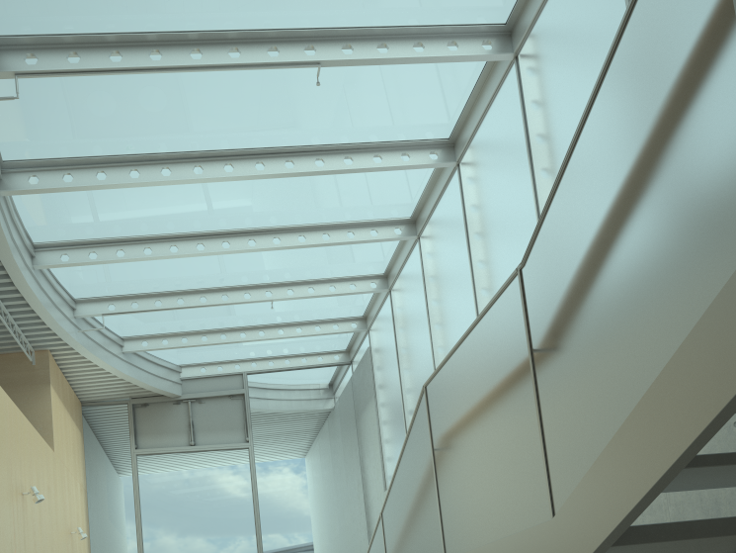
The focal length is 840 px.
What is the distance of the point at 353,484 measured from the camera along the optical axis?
14.6 meters

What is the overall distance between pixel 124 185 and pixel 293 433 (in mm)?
7200

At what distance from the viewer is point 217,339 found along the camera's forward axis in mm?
13455

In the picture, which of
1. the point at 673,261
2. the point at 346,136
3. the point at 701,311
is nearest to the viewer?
the point at 701,311

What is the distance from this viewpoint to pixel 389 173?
979cm

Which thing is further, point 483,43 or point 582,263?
point 483,43

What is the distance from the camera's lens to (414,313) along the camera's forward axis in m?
11.1

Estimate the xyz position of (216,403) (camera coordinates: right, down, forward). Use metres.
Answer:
(-2.67, 2.17, 14.82)

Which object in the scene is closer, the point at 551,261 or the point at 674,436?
the point at 674,436

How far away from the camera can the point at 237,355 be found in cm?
1486

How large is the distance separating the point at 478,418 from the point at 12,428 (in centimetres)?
648

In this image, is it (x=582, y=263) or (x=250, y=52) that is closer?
(x=582, y=263)

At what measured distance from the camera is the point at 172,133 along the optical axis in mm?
8371

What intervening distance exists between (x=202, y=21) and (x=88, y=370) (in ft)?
23.7

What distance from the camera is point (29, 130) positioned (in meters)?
7.95

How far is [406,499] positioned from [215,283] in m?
7.03

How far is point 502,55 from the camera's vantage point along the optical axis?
7.79 meters

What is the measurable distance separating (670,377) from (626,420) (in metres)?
0.27

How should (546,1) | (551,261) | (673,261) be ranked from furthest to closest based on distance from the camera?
(546,1) > (551,261) > (673,261)

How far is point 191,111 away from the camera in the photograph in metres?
8.12

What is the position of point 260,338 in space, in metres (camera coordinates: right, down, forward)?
(-1.70, 0.97, 13.57)

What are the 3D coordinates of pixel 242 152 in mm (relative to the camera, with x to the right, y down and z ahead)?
(-1220, -1139, 8875)

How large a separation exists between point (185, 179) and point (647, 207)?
6.72m
